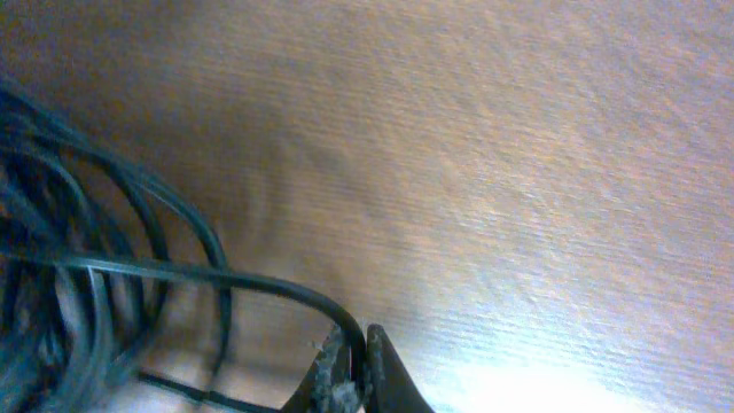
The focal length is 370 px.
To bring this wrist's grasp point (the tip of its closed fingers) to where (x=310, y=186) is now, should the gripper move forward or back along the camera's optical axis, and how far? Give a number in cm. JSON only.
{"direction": "forward", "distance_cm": 1.7}

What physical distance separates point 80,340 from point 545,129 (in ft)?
0.493

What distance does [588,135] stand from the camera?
0.118 m

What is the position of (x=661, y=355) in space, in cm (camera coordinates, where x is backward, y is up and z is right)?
(-11.4, -4.6, 9.2)

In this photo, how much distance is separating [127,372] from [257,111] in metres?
0.085

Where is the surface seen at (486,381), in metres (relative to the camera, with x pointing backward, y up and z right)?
(-0.111, -0.053, 0.037)

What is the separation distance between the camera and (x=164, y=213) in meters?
0.110

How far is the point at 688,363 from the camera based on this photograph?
0.114m

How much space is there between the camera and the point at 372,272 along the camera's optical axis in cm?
11.1

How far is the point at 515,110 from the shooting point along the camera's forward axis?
0.117 m

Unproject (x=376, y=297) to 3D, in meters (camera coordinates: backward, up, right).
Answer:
(-0.111, -0.028, 0.004)

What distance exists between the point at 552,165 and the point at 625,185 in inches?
0.97

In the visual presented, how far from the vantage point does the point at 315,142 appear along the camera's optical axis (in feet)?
0.371

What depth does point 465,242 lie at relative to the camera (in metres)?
0.113

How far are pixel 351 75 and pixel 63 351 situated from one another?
115 mm

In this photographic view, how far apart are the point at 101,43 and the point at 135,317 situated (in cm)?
8.3

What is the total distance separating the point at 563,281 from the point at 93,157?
0.146 m

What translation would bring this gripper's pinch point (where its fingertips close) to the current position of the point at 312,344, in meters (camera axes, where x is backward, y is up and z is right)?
(-0.014, -0.006, -0.015)

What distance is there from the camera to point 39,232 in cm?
10.6

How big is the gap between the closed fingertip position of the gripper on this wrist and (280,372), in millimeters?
31

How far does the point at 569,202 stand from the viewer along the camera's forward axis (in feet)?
0.380

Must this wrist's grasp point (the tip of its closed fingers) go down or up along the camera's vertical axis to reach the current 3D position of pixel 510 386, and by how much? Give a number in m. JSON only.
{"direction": "down", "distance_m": 0.020}
